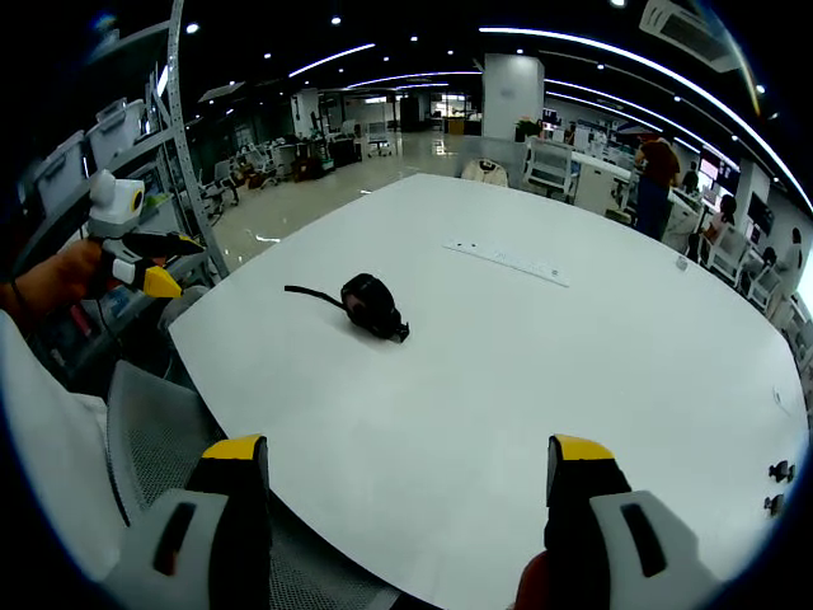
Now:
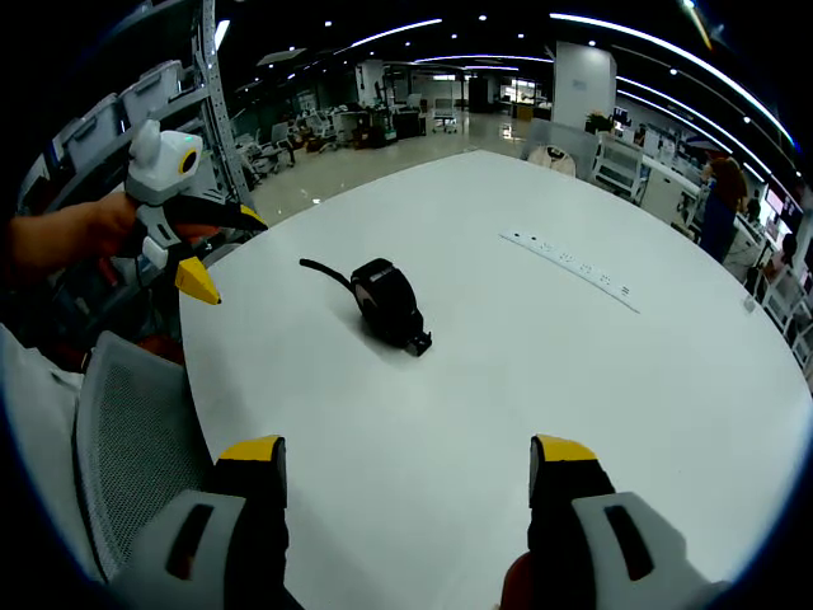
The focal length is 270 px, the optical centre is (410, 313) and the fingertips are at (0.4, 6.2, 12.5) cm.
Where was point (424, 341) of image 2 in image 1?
[404, 330]
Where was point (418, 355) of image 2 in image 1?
[401, 342]
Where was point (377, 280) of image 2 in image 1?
[364, 288]
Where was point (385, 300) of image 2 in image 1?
[372, 302]
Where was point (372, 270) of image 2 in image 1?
[359, 282]
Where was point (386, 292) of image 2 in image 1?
[371, 297]
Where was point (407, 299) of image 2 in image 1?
[387, 301]
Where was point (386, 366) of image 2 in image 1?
[376, 356]
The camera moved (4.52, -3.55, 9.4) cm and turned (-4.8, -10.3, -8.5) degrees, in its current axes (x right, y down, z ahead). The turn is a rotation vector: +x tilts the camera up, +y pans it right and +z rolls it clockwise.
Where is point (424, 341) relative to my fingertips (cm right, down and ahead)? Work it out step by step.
Match in image 1: (404, 330)
Lens distortion: small
Corrected for the turn = (404, 330) rotated by (4.8, 10.3, 8.5) degrees = (452, 310)
Shift in y = 310 − 341 = -31 px
Pixels from centre = 310 − 313 = -3 px
Depth = (focal length × move down − pixels from centre × move ahead) / shift = (270 × (-3.55) − (-3) × 9.4) / (-31) = (-958.5 − (-28.2)) / (-31) = -930.3 / (-31) = 30.0 cm
Right of the camera = (x − centre x) × depth / focal length = (424 − 410) × 30.0 / 270 = 1.6 cm
Down from the camera = (y − centre y) × depth / focal length = (341 − 313) × 30.0 / 270 = 3.1 cm
Offset = (right, down, depth) − fingertips = (1.6, 3.1, 30.0) − (0.4, 6.2, 12.5) = (1.2, -3.1, 17.5) cm
If I closed now, would that point be between the fingertips? no
